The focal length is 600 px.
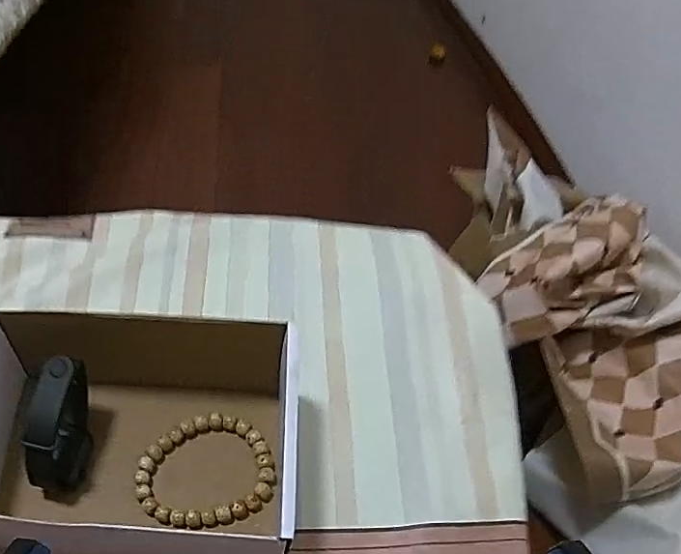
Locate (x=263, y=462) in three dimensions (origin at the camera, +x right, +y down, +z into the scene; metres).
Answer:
(-0.044, 0.105, 0.324)

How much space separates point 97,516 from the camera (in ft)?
0.958

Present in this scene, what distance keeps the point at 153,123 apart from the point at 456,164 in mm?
688

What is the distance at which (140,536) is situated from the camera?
0.770ft

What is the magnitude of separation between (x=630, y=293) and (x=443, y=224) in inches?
20.27

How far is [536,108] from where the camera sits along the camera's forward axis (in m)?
1.357

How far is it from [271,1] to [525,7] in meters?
0.866

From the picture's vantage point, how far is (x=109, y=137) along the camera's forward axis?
124.4 centimetres

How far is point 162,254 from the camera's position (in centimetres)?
42.3

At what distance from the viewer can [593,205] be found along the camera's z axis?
2.974 feet

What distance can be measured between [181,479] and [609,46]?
1.102 m

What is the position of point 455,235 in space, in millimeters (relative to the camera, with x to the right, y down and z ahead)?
(227, -85, 1167)

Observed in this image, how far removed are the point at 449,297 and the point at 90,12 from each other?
1.801 m

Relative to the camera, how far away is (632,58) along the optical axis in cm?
95.2

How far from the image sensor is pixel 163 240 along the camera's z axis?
0.431 m

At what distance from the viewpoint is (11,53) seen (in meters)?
1.499

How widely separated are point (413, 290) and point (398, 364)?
6.0 centimetres

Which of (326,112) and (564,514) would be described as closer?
(564,514)

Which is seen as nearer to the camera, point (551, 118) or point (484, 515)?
point (484, 515)

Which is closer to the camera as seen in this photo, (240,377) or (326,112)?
(240,377)

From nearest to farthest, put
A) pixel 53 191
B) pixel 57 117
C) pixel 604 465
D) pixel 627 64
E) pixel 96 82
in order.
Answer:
pixel 604 465 < pixel 627 64 < pixel 53 191 < pixel 57 117 < pixel 96 82

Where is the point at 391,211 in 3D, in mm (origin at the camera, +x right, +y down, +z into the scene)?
(102, -132, 1182)

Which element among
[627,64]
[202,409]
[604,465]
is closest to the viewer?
[202,409]
